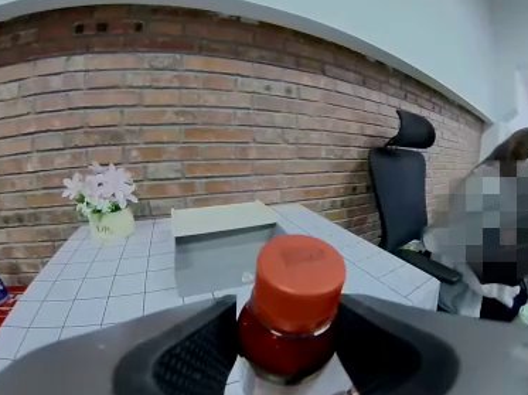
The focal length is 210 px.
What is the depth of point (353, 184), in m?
1.018
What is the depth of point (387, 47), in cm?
76.1
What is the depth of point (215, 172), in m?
0.722
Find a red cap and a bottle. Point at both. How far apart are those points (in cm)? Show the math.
Red cap: pixel (299, 282), depth ≈ 6.0 cm
Bottle: pixel (286, 317), depth ≈ 6.2 cm
Difference across the image ≈ 1.4 cm
Depth difference = 6.2 − 6.0 = 0.2 cm
Distance = √(difference across the image² + depth difference²) = √(1.4² + 0.2²) = 1.4 cm
